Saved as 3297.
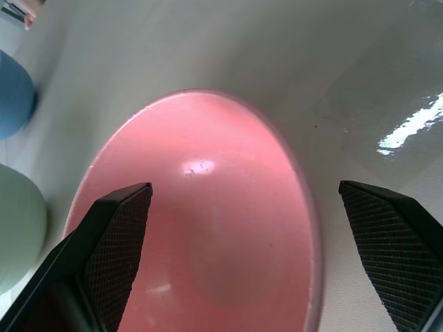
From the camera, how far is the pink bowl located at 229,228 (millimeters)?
Approx. 148 millimetres
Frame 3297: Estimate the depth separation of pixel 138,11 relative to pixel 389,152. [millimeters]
Approx. 155 millimetres
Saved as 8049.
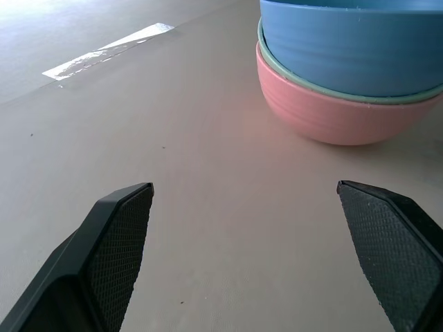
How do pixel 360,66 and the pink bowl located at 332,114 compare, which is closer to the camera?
Pixel 360,66
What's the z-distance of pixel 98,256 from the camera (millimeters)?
Approx. 62 millimetres
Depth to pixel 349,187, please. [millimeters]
Approx. 95 millimetres
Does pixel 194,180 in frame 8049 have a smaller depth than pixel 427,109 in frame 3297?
No
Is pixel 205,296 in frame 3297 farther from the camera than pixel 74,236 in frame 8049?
Yes
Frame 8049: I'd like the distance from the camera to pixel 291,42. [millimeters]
Approx. 147 millimetres
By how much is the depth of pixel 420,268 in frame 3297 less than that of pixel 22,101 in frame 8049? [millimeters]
188 millimetres
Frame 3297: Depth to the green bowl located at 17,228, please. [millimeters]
Approx. 250 millimetres
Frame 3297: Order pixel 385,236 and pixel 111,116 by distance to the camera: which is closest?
Pixel 385,236
